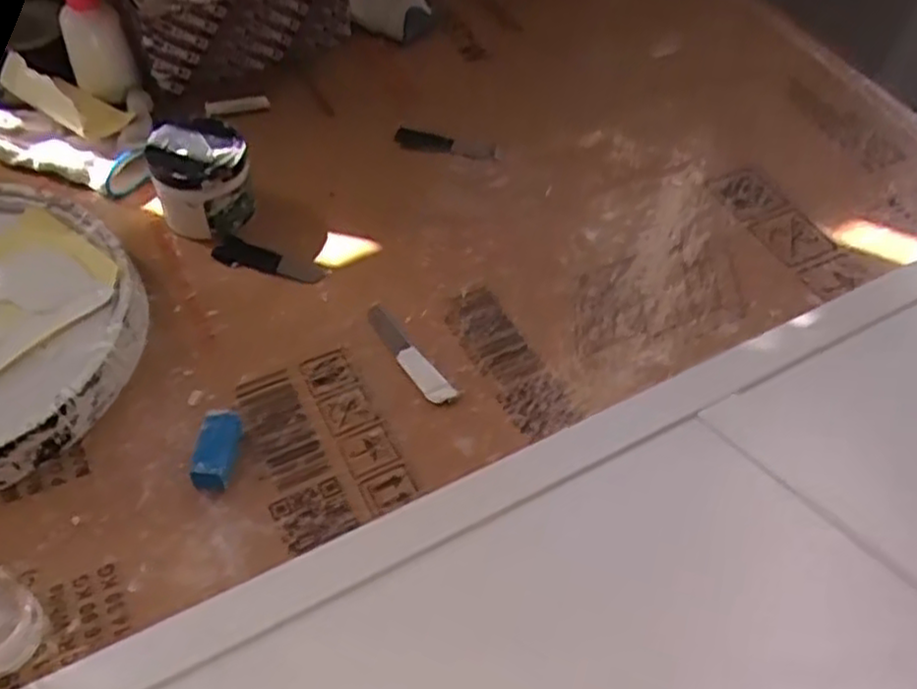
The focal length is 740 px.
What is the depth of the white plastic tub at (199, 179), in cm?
70.7
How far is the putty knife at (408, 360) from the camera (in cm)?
64.3
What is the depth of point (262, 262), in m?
0.694
